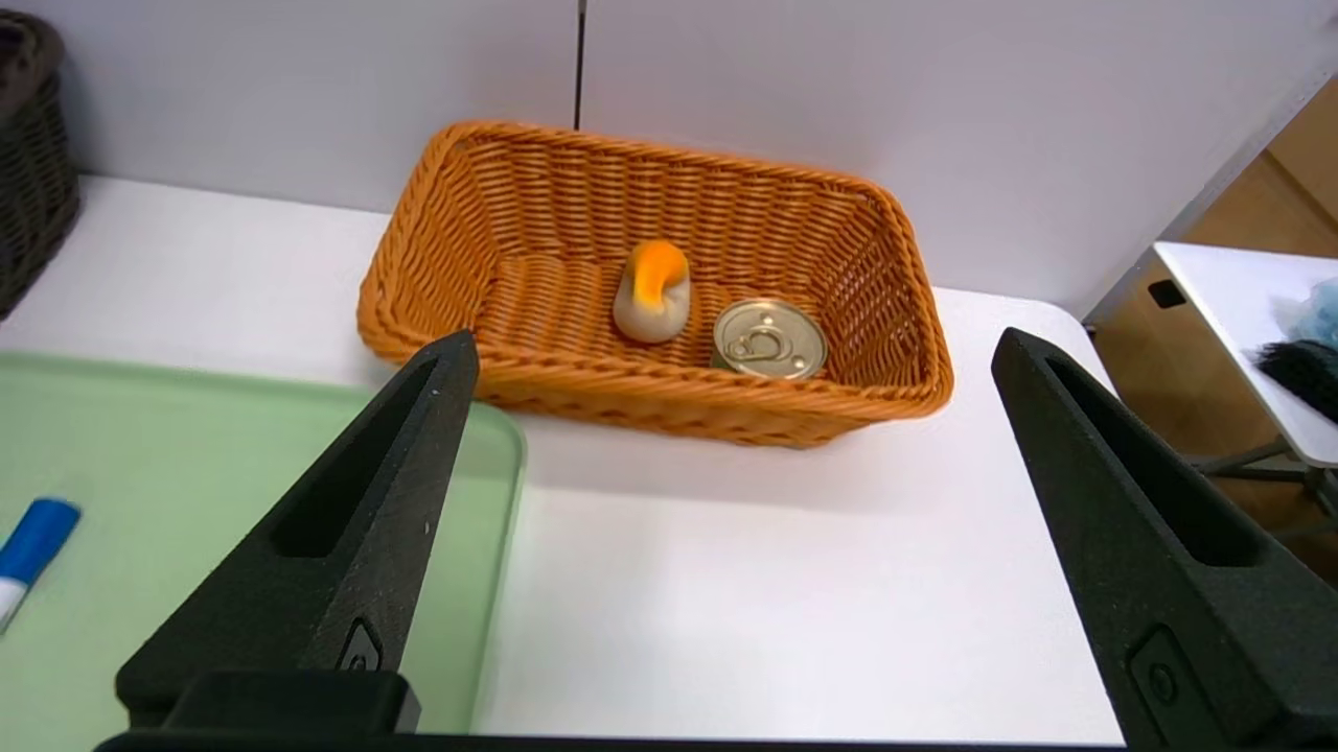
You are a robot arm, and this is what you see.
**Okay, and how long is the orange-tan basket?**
11.6 in

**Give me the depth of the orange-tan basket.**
17.5 in

